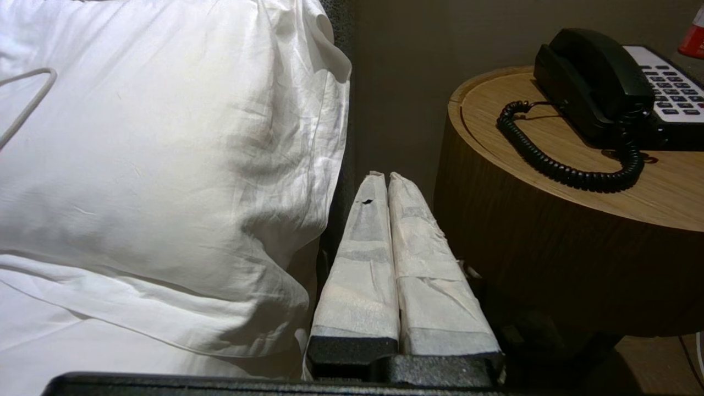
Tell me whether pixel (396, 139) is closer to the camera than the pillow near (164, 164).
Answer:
No.
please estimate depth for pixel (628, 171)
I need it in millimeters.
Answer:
345 millimeters.
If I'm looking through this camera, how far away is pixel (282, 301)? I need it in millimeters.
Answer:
304 millimeters.
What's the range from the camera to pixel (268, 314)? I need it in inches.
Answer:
11.4 inches.
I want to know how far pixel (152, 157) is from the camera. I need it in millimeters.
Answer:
272 millimeters.
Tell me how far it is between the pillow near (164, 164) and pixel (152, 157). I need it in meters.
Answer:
0.012 meters.
